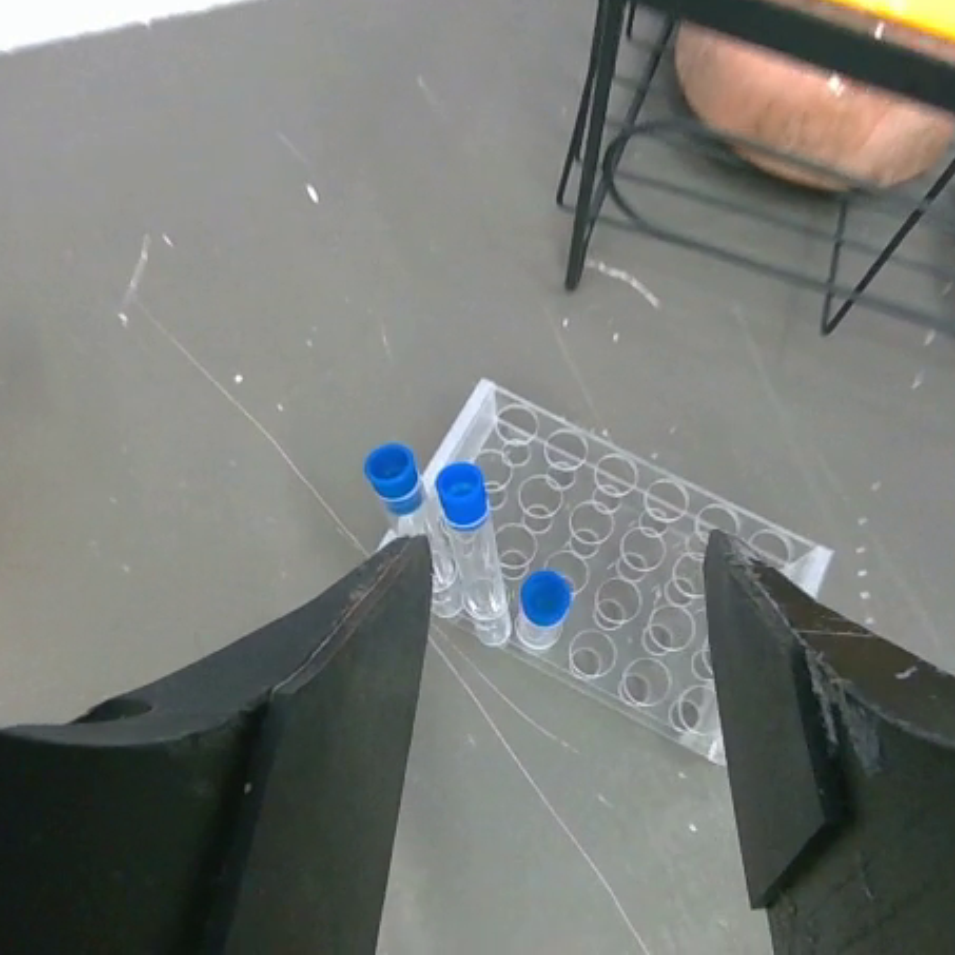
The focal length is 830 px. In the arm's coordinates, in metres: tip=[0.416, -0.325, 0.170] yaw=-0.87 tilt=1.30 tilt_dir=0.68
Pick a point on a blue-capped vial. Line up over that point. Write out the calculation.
Blue-capped vial: pixel (544, 595)
Where the gripper would land: (544, 629)
Gap right in the picture ≈ 0.000 m
Gap up in the picture ≈ 0.008 m
Picture right, in the arm's axes = (cos(yaw), sin(yaw)) = (cos(-0.87), sin(-0.87)) = (0.645, -0.764)
Picture up, in the arm's axes = (-sin(yaw), cos(yaw)) = (0.764, 0.645)
Move = gap right × picture right + gap up × picture up = 0.000 × (0.645, -0.764) + 0.008 × (0.764, 0.645) = (0.006, 0.005) m
Goal = tip + move = (0.416, -0.325) + (0.006, 0.005) = (0.422, -0.320) m
Length of the move = √(0.006² + 0.005²) = 0.008 m
Already lined up (within 0.02 m)? 0.008 < 0.02, so yes
